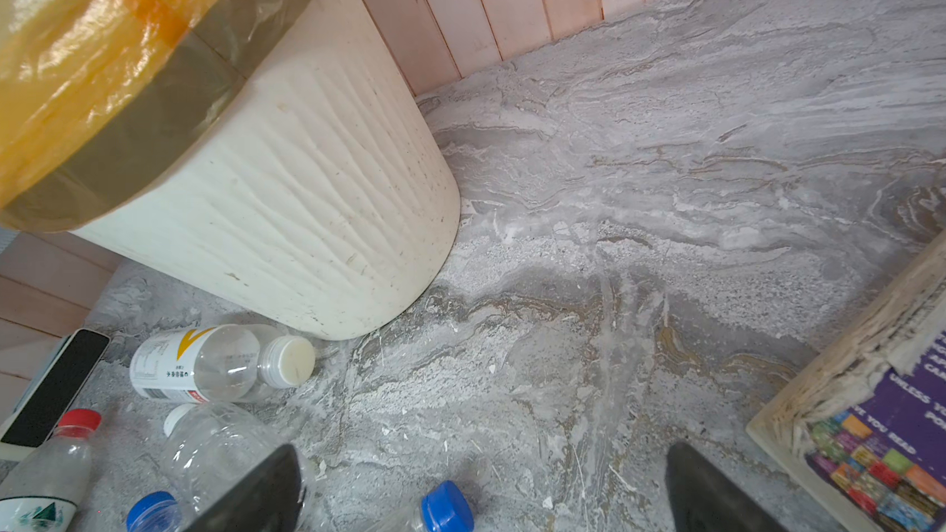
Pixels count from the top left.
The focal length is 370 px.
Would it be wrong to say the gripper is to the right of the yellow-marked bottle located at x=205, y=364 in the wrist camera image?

No.

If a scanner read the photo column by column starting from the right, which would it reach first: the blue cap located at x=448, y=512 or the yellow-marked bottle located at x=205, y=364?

The blue cap.

